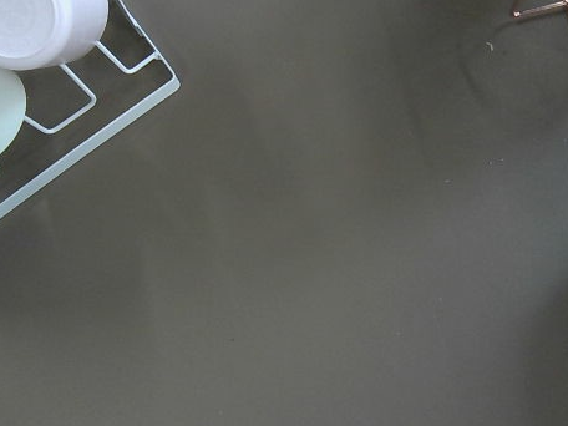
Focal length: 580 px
Point (553, 310) vs point (166, 0): is the first one farther from the camera?
No.

please estimate depth for point (488, 253)
14.9 inches.

Please tell me the depth of point (547, 315) as seen from the camera.
14.4 inches.

From the camera, how far is point (407, 241)?
15.2 inches.

Guess how far point (262, 399) is from the lens.
14.5 inches.

Is the gap between the camera and point (128, 307) smaller than 33 inches?
Yes.

